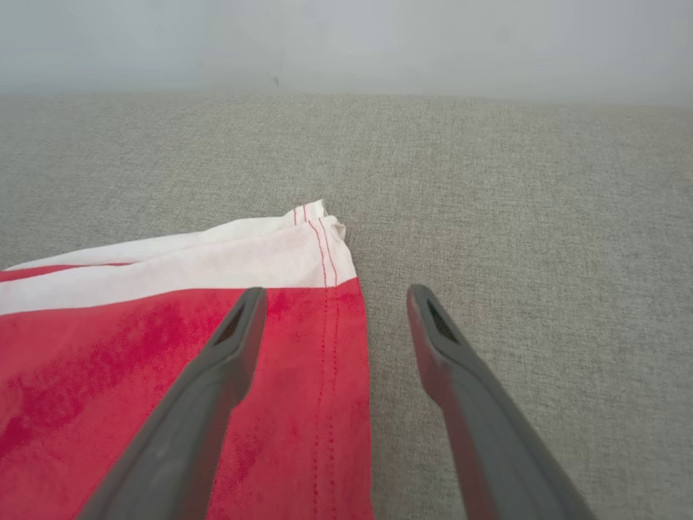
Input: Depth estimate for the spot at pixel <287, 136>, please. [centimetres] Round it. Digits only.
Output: 23
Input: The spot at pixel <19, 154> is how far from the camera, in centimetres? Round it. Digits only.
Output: 25
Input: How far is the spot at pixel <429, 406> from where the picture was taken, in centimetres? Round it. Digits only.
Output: 13
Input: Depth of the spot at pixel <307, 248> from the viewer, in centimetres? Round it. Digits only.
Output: 17
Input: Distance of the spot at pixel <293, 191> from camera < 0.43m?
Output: yep
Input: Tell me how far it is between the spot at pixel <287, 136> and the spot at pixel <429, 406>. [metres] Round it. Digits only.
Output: 0.18
